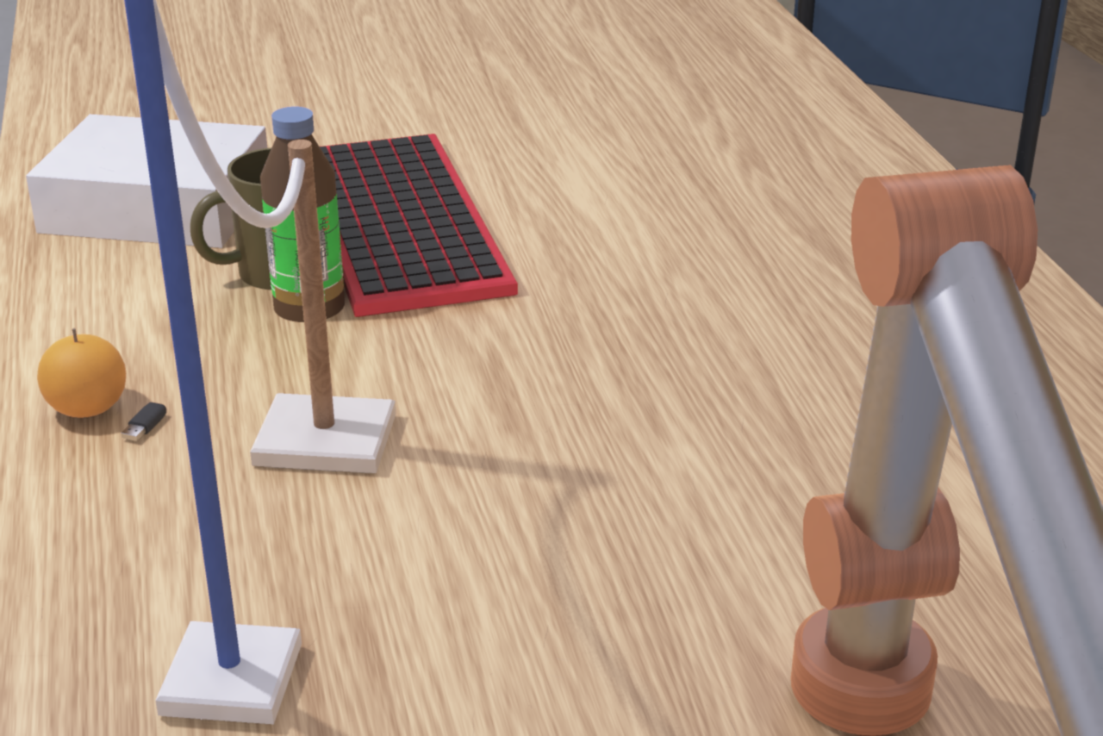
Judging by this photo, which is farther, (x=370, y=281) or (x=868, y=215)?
(x=370, y=281)

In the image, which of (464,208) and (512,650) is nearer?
(512,650)

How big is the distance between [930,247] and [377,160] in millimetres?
845

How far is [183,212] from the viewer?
134.7 cm

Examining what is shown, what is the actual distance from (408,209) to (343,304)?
0.145 metres

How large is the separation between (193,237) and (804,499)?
1.722ft

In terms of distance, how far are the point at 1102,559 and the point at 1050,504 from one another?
0.029m

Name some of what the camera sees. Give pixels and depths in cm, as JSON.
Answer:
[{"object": "bottle", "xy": [284, 233], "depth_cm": 121.6}, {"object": "plug", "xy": [144, 421], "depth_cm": 112.1}]

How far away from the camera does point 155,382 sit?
3.877ft

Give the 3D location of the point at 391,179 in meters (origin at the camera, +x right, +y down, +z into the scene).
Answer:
(-0.140, -0.165, 1.434)

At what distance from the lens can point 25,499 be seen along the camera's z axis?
1.060 m

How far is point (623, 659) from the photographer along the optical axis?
92.9 cm

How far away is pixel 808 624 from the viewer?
90.2 centimetres

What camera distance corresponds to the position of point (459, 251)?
1.319 m

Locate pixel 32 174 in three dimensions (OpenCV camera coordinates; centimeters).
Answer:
(-43.1, -16.1, 135.4)

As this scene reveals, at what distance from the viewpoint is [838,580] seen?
82.7cm

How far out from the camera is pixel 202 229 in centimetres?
127.1

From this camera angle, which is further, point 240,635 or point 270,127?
point 270,127
